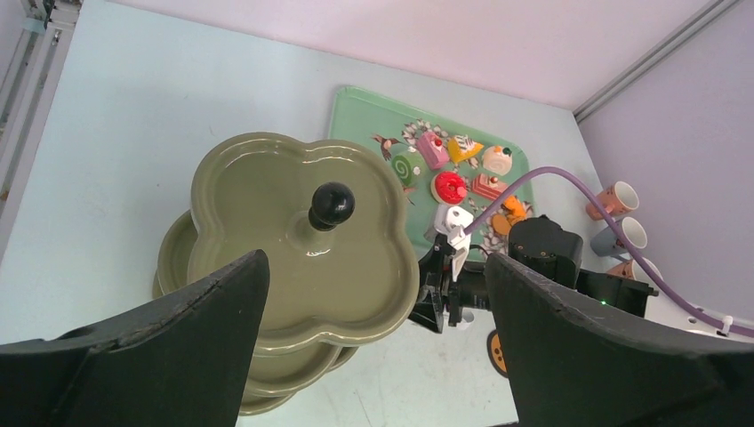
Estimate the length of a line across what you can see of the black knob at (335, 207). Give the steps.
Actual size: about 2.8 cm
Edges: (311, 202), (352, 212)
Size in the image = sqrt((352 - 311)^2 + (212 - 202)^2) = 42 px
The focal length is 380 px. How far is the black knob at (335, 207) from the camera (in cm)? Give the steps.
Distance = focal length * actual size / size in the image = 380 * 2.8 / 42 = 25.3 cm
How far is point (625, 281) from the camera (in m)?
0.400
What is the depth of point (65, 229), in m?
0.471
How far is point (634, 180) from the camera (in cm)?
92.1
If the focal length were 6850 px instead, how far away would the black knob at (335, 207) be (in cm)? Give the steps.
Distance = focal length * actual size / size in the image = 6850 * 2.8 / 42 = 456.7 cm
